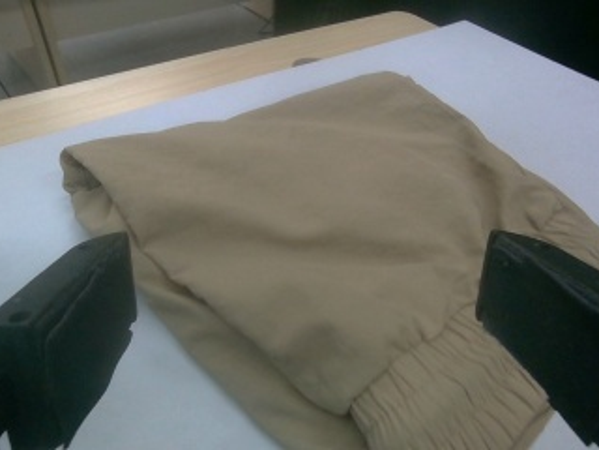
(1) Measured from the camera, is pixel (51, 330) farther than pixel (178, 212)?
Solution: no
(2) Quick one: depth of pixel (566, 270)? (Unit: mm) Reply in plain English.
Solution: Somewhere near 78 mm.
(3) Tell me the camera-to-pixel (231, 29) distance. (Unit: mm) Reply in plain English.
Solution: Estimated at 1929 mm.
